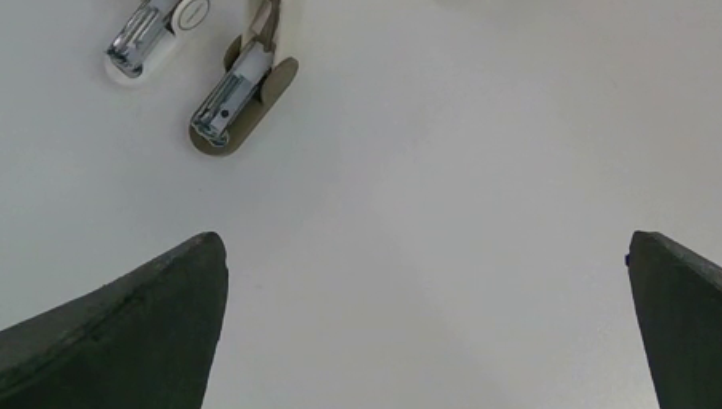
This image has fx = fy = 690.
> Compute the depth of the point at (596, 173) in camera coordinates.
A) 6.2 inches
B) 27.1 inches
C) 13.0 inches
C) 13.0 inches
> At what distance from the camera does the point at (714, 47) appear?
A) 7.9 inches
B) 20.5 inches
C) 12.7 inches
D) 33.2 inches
C) 12.7 inches
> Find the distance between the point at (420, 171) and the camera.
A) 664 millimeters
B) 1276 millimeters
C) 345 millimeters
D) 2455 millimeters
C) 345 millimeters
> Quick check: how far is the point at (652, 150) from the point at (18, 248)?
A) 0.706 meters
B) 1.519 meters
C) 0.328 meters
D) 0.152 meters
C) 0.328 meters
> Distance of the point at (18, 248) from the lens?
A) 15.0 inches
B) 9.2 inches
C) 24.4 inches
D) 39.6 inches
A) 15.0 inches
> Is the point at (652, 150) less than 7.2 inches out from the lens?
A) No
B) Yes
A) No
